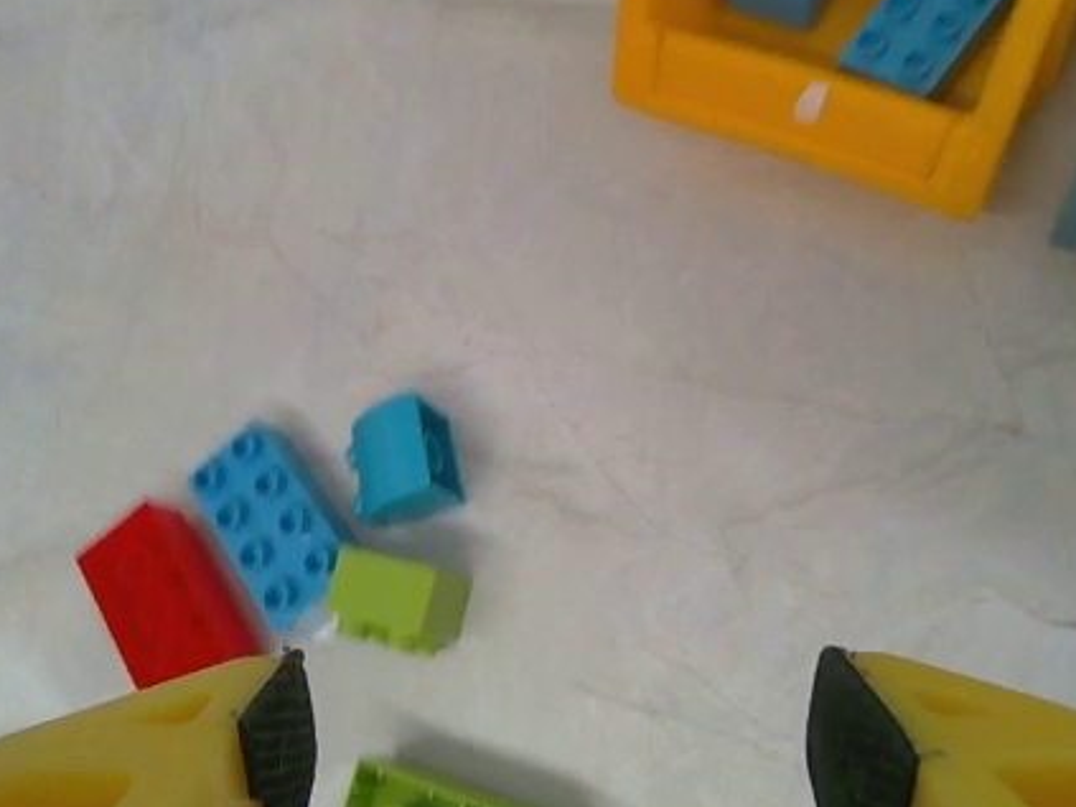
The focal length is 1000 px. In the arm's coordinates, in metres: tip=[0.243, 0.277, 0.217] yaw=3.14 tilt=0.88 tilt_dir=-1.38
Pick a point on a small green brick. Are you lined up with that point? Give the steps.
Small green brick: pixel (405, 604)
Spot straight below the gripper: (730, 738)
Error right in the image ≈ -0.085 m
Error up in the image ≈ 0.036 m
Image right, in the arm's axes = (cos(yaw), sin(yaw)) = (cos(3.14), sin(3.14)) = (-1.000, 0.002)
Image up, in the arm's axes = (-sin(yaw), cos(yaw)) = (-0.002, -1.000)
Move = error right * image right + error up * image up = -0.085 * (-1.000, 0.002) + 0.036 * (-0.002, -1.000) = (0.085, -0.036) m
New position = tip + move = (0.243, 0.277) + (0.085, -0.036) = (0.328, 0.241) m
Distance to move = sqrt(0.085^2 + (-0.036)^2) = 0.092 m
Lined up (within 0.02 m)? 0.092 >= 0.02, so no
